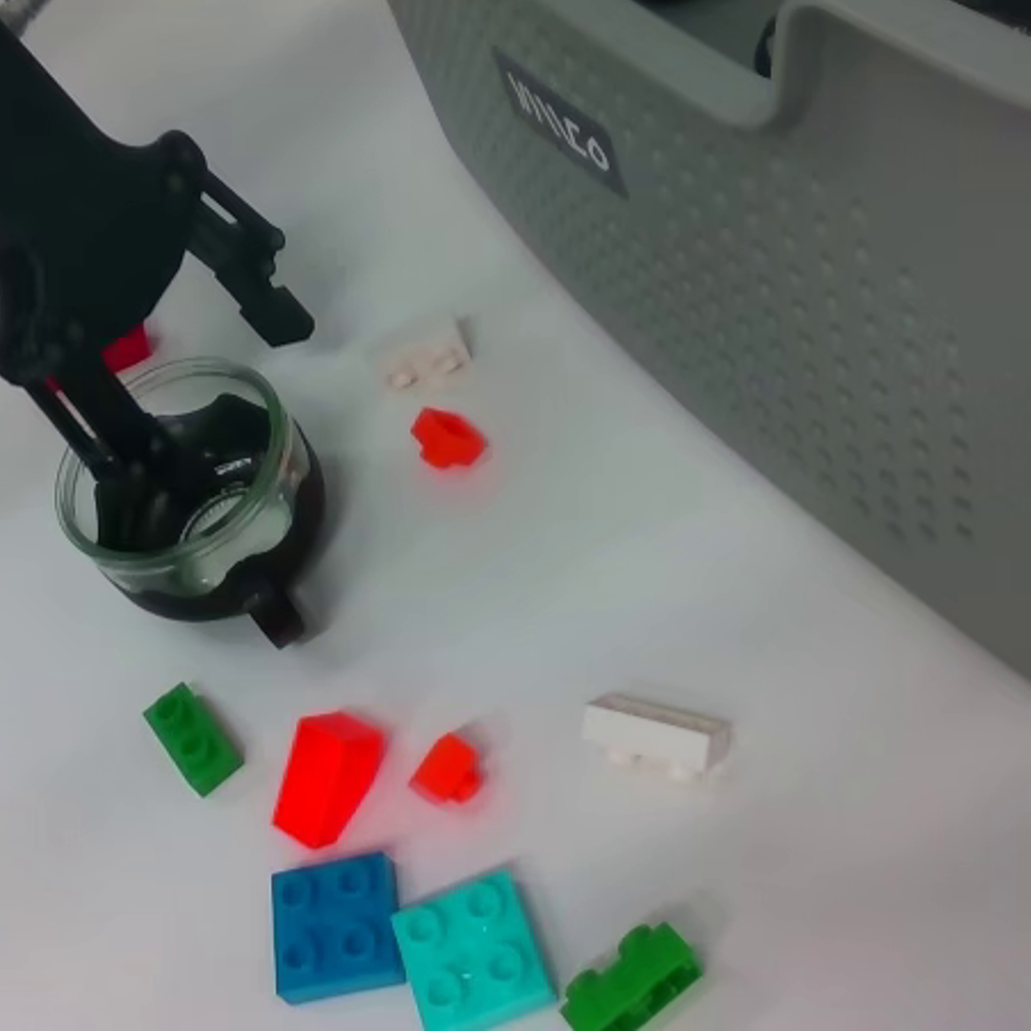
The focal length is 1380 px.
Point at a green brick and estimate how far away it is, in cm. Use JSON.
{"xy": [181, 721], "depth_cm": 40.3}
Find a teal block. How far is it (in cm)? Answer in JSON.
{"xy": [466, 940], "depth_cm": 33.3}
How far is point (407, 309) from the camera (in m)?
0.48
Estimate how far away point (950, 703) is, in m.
0.33
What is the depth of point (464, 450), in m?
0.42
